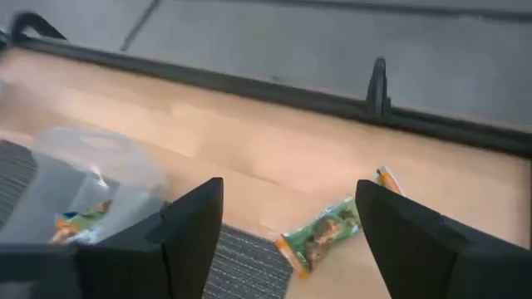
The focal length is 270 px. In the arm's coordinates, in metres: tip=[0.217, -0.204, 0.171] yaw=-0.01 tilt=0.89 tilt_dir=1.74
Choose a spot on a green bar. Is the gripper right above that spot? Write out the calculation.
Green bar: pixel (327, 232)
Going straight down, the gripper lands at: (315, 255)
Offset right in the image: about 0.013 m
Offset up in the image: about 0.018 m
Image right, in the arm's axes = (cos(yaw), sin(yaw)) = (cos(-0.01), sin(-0.01)) = (1.000, -0.010)
Image up, in the arm's axes = (-sin(yaw), cos(yaw)) = (0.010, 1.000)
Move = offset right * image right + offset up * image up = 0.013 * (1.000, -0.010) + 0.018 * (0.010, 1.000) = (0.013, 0.018) m
Target = tip + move = (0.217, -0.204) + (0.013, 0.018) = (0.230, -0.186) m
Length of the move = sqrt(0.013^2 + 0.018^2) = 0.022 m
Lined up (within 0.02 m)? 0.022 >= 0.02, so no
